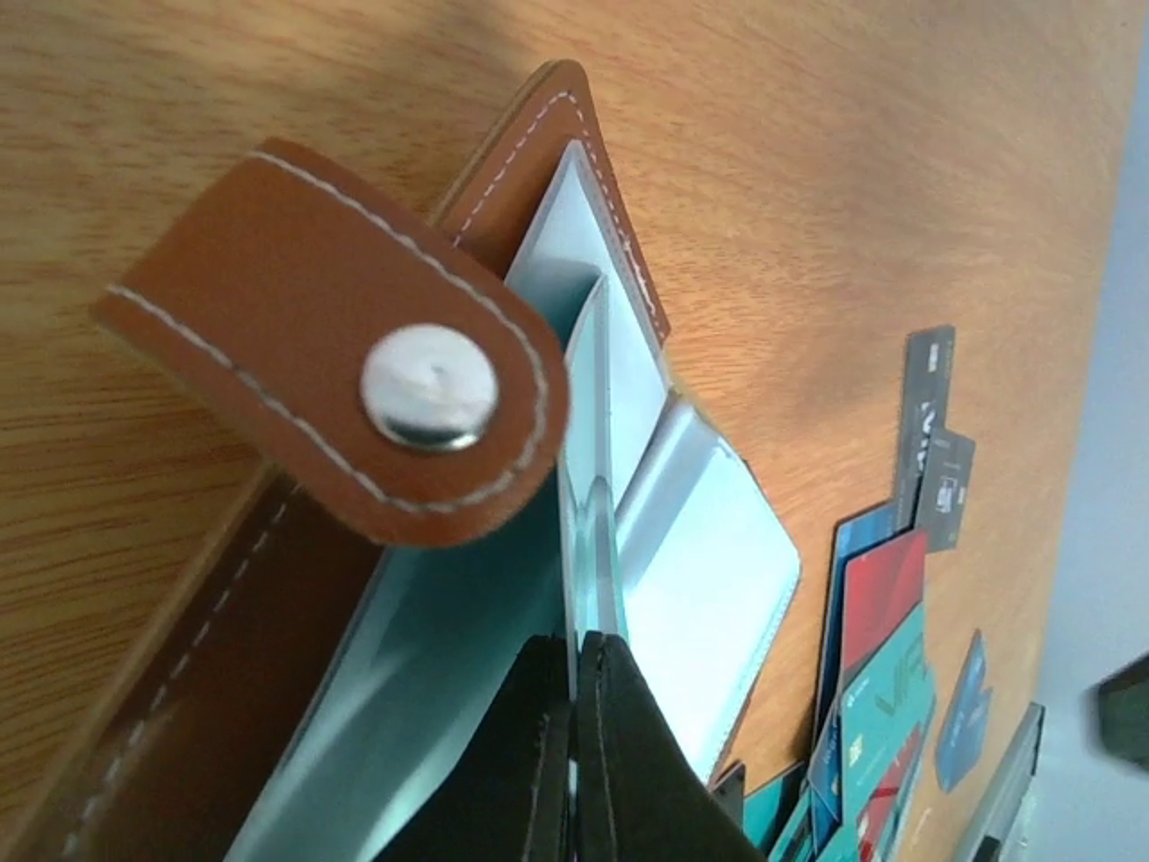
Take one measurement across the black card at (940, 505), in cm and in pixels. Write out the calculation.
True size ≈ 5.3 cm
Edge pixels: (933, 551), (953, 434)
Apparent size = √((953 − 933)² + (551 − 434)²) = 119 px
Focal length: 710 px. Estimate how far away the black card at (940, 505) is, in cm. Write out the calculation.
Depth = focal length × true size / apparent size = 710 × 5.3 / 119 = 31.6 cm
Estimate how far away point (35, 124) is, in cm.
6.6
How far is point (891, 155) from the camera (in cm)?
21.8
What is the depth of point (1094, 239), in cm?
53.5
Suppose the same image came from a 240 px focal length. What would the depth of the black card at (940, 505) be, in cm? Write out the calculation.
Depth = focal length × true size / apparent size = 240 × 5.3 / 119 = 10.7 cm
